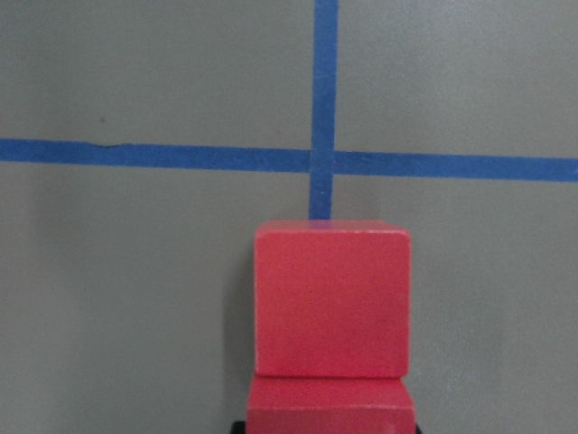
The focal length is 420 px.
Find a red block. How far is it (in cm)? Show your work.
Position in the image: (331, 278)
Edges: (256, 299), (408, 299)
Span in pixels = 408 - 256 = 152 px
Real span ≈ 5.0 cm
Depth = focal length × real span / span in pixels = 420 × 5.0 / 152 = 13.8 cm
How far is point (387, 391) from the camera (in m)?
0.134
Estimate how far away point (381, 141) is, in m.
0.181
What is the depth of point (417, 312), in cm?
18.6
